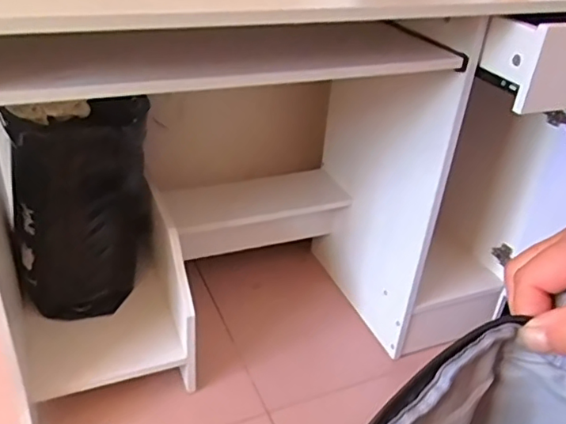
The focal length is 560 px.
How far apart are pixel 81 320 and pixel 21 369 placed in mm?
187

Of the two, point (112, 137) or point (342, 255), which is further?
point (342, 255)

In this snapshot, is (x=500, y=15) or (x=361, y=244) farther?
(x=361, y=244)

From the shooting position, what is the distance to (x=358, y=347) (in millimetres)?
1183

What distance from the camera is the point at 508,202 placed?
3.598ft

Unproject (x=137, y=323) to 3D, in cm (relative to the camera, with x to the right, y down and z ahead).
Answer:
(-27.7, 21.1, 106.4)

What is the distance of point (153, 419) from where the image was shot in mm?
985

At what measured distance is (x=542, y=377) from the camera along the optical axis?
281 millimetres

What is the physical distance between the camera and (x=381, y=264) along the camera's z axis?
1.124 metres

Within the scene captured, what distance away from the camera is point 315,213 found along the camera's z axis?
125.3 centimetres

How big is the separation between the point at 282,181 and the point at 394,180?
0.986 feet

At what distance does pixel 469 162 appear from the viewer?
107.6cm

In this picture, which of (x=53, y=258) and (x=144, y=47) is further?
(x=53, y=258)

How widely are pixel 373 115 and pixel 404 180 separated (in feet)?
0.582

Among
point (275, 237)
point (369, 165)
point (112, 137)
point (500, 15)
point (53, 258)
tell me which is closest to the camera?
point (500, 15)

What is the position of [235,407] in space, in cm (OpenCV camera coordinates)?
(-8.7, 36.0, 103.1)

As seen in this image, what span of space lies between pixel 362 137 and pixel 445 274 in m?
0.353

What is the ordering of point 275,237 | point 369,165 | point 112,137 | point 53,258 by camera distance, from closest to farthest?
1. point 112,137
2. point 53,258
3. point 369,165
4. point 275,237

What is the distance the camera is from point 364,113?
1.160 m

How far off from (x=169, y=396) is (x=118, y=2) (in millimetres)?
724

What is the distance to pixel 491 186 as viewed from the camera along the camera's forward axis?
1089mm

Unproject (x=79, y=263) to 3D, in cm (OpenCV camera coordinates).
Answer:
(-36.7, 9.4, 100.9)

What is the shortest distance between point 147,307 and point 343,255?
0.433 metres
